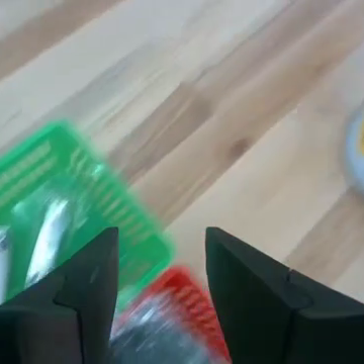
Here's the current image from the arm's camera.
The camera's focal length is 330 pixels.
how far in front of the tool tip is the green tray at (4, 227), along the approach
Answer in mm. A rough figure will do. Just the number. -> 109
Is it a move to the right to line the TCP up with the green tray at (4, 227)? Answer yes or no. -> No
